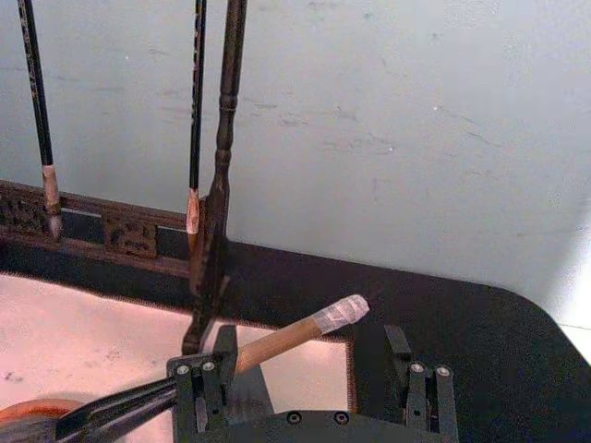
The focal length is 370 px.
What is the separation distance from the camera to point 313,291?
414 mm

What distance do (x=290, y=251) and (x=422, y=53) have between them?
0.282 meters

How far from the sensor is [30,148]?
0.477 m

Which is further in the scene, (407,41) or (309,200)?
(309,200)

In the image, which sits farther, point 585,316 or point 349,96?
point 585,316

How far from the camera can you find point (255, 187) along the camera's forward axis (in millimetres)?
463

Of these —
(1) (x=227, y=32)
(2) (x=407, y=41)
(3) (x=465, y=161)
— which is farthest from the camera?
(3) (x=465, y=161)

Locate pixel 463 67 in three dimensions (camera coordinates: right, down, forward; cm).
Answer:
(17.6, -16.0, 37.5)

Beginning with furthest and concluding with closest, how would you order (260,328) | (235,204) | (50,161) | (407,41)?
(235,204), (407,41), (260,328), (50,161)

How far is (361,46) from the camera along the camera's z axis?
0.379 m

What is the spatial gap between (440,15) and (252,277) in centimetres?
33.9

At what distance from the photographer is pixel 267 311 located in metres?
0.374

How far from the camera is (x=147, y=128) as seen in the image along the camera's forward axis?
44.6 cm

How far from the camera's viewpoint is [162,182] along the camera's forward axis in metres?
0.475

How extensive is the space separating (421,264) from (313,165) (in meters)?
0.196

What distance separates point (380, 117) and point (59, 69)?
15.05 inches

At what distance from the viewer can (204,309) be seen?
316 mm

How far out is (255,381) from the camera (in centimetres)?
23.8

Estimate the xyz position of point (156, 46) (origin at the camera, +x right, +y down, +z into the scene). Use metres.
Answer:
(-0.153, -0.196, 0.403)

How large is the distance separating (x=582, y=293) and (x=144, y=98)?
1.985 ft

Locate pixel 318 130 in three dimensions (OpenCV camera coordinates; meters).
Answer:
(0.029, -0.106, 0.422)

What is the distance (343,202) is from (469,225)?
15.8 centimetres

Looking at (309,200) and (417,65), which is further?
(309,200)
